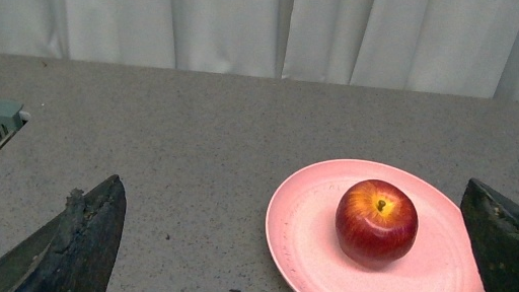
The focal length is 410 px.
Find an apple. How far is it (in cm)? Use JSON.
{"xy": [376, 221], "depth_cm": 38.2}
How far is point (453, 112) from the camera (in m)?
0.702
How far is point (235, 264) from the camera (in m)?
0.412
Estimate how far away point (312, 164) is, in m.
0.552
